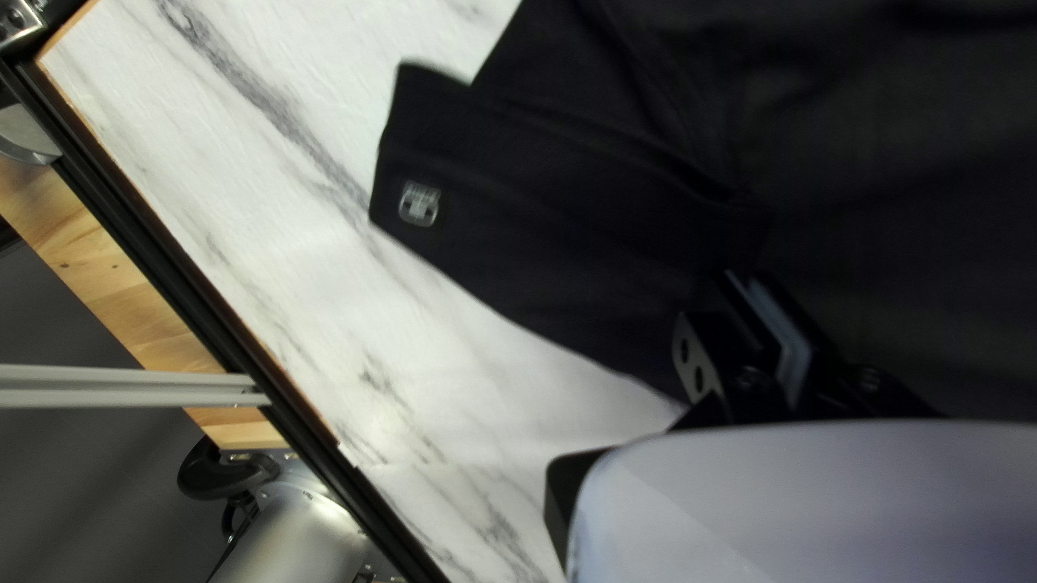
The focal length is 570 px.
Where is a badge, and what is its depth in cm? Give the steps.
Pixel: (419, 204)
Edge pixels: (400, 199), (438, 209)
Size in the image = √((438 - 400)² + (209 - 199)²) = 39 px
True size ≈ 1.8 cm
Distance = focal length · true size / size in the image = 570 · 1.8 / 39 = 26.3 cm
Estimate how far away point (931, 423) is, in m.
0.08
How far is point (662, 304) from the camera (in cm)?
22.1
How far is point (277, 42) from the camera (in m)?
0.23
